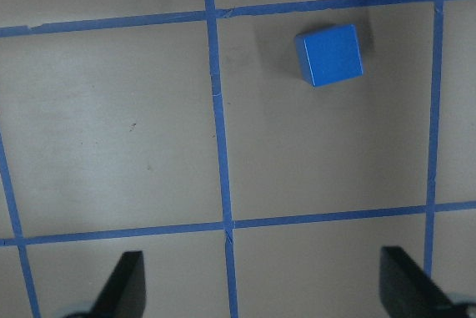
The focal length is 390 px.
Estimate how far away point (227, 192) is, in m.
0.446
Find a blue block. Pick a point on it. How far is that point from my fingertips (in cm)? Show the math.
Where the fingertips would meet: at (259, 257), depth ≈ 16.0 cm
Blue block: at (328, 53), depth ≈ 36.1 cm
Ahead = object depth − fingertip depth = 36.1 − 16.0 = 20.1 cm
Right of the fingertips ≈ 7.9 cm
Down from the fingertips ≈ -11.8 cm
Total distance = √(ahead² + right² + down²) = √(20.1² + 7.9² + (-11.8)²) = 24.6 cm
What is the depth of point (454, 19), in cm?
40.5
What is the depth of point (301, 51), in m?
0.382
